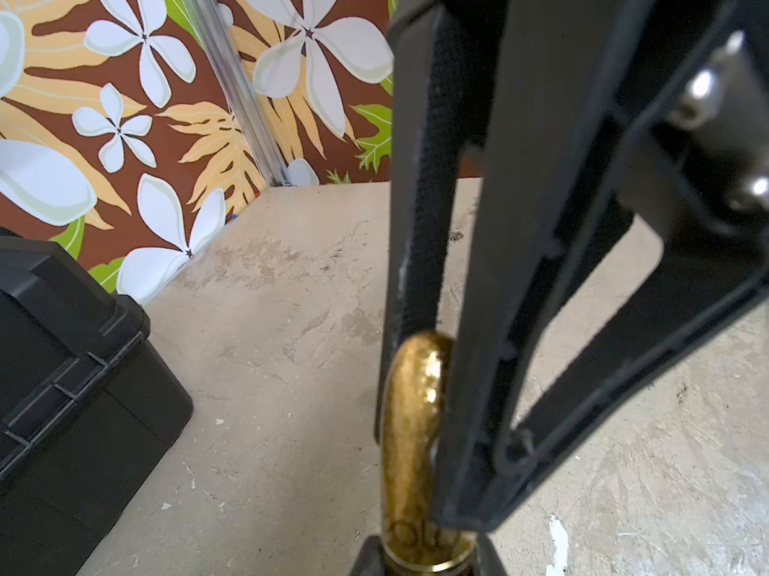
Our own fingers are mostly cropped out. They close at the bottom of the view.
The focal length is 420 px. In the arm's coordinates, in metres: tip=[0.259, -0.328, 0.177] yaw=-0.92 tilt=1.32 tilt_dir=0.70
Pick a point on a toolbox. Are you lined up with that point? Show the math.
Toolbox: at (16, 407)
Where the gripper would land, going straight down: (431, 560)
Gap right in the image ≈ -0.263 m
Gap up in the image ≈ 0.119 m
Image right, in the arm's axes = (cos(yaw), sin(yaw)) = (cos(-0.92), sin(-0.92)) = (0.606, -0.796)
Image up, in the arm's axes = (-sin(yaw), cos(yaw)) = (0.796, 0.606)
Move = gap right × image right + gap up × image up = -0.263 × (0.606, -0.796) + 0.119 × (0.796, 0.606) = (-0.065, 0.281) m
Target = tip + move = (0.259, -0.328) + (-0.065, 0.281) = (0.194, -0.047) m
Distance to move = √((-0.065)² + 0.281²) = 0.288 m
Lined up (within 0.02 m)? 0.288 ≥ 0.02, so no
